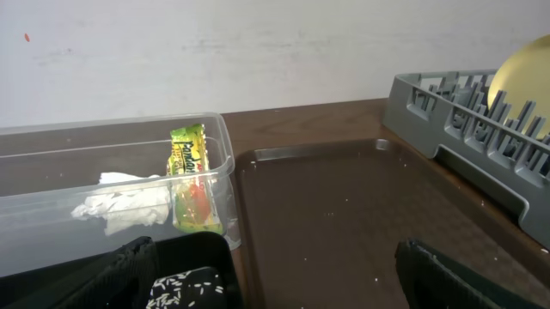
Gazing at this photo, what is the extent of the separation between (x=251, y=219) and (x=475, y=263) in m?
0.24

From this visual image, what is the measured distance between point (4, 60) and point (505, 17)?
42.03 inches

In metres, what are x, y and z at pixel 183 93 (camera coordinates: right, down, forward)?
(-0.190, -0.124, 0.561)

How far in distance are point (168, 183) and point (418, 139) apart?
1.396 feet

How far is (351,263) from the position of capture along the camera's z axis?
284 millimetres

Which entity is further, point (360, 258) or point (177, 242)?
point (360, 258)

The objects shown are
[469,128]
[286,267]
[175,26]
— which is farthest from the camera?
[175,26]

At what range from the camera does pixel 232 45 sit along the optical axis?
1.784ft

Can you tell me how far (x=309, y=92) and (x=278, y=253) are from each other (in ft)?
1.43

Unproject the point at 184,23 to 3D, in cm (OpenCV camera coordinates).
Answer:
(-16.8, -23.7, 50.1)

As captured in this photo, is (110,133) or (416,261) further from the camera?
(110,133)

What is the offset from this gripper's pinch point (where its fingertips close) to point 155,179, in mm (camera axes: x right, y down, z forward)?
(-104, -12, 143)

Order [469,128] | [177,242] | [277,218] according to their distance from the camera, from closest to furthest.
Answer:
[177,242] < [277,218] < [469,128]

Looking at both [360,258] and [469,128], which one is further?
[469,128]

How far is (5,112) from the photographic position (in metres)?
0.49

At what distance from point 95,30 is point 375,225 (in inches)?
21.01

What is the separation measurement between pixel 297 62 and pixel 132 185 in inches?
18.12

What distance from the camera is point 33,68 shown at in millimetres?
469

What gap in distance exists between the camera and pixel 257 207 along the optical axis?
1.156 ft

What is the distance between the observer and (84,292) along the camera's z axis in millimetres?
62

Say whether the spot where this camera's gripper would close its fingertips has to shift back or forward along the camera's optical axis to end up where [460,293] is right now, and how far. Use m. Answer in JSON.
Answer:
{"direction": "back", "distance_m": 0.032}

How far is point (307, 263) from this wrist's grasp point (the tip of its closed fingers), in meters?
0.20

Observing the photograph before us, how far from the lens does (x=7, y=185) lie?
35.6 centimetres

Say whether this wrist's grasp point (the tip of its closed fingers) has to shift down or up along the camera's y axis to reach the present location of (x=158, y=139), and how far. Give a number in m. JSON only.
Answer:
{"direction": "up", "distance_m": 0.059}

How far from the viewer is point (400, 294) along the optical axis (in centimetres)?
25.5

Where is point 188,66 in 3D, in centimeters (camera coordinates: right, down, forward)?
(-17.3, -17.1, 54.0)

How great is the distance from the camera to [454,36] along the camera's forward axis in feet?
2.23
